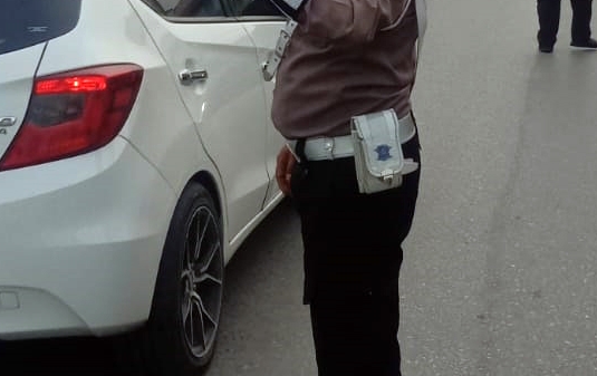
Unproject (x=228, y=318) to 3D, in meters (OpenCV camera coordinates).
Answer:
(-0.27, 0.50, 5.63)

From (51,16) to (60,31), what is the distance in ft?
0.22

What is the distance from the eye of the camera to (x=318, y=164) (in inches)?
136

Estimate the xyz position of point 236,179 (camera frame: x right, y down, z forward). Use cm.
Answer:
(-23, -3, 545)

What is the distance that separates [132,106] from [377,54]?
1267 mm

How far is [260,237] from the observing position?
267 inches

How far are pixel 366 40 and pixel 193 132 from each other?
179 centimetres

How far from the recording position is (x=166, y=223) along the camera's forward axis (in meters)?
4.63

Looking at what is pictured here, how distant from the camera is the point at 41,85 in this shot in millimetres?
4297

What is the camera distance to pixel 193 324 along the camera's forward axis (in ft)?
16.1

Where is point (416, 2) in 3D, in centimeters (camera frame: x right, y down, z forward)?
(29, -45, 349)

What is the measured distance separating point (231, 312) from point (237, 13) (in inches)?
47.3

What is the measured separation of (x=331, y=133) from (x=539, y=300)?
2595mm

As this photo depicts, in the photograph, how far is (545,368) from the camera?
502 centimetres

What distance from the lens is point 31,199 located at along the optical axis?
4.26 m

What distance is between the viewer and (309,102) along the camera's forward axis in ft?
11.3

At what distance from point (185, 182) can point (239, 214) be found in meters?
0.74

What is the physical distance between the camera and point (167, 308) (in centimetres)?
462
